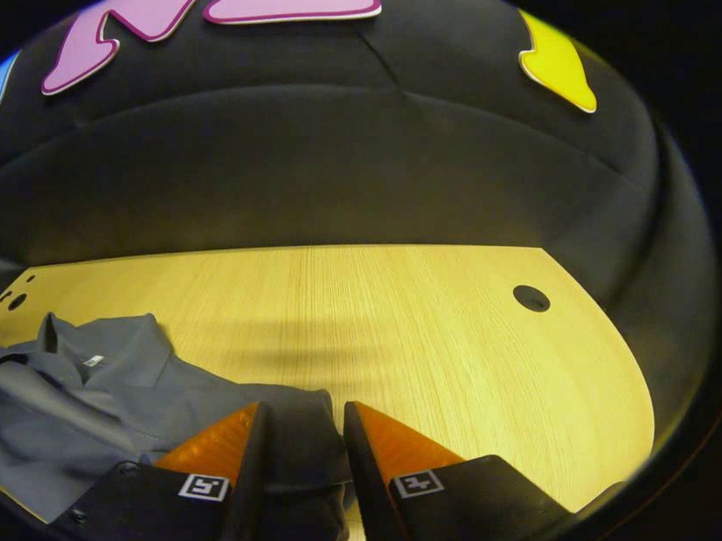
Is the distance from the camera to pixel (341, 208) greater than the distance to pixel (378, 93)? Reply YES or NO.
YES
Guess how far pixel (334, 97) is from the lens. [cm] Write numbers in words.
Twenty-one centimetres
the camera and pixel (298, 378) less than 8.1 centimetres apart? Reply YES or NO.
NO
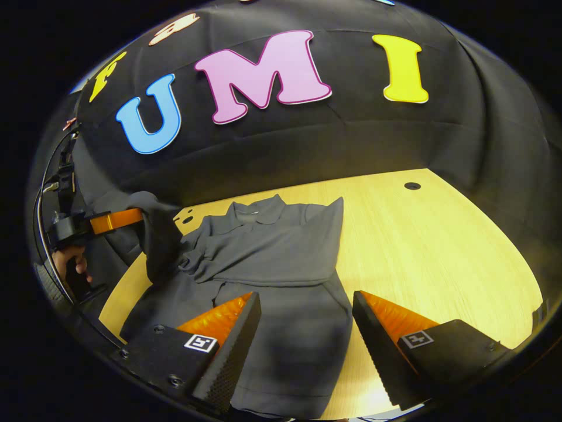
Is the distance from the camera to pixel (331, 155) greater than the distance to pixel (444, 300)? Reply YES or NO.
YES
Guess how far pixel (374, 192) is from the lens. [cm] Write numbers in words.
Fifty-one centimetres
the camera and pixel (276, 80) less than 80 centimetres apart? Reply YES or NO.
YES
